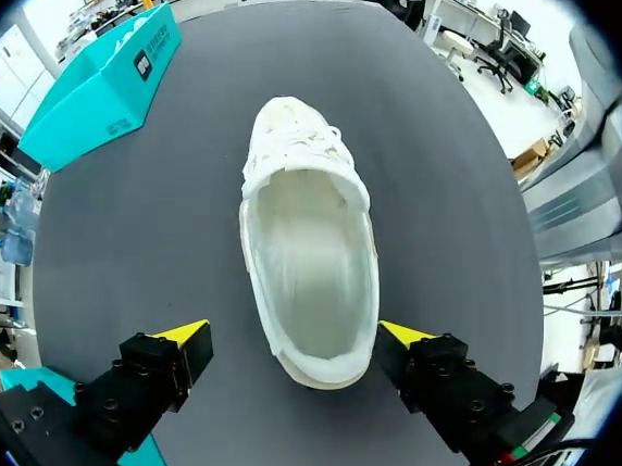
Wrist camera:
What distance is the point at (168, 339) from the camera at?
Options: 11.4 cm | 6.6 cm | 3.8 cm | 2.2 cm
6.6 cm
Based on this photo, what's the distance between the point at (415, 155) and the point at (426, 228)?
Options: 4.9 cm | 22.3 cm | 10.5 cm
10.5 cm
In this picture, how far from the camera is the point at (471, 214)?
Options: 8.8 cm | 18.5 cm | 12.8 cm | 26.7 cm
26.7 cm
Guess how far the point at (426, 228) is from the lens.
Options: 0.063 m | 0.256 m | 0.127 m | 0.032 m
0.256 m
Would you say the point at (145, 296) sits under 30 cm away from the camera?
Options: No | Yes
Yes
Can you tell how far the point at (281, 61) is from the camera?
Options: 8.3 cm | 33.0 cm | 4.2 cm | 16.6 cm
33.0 cm
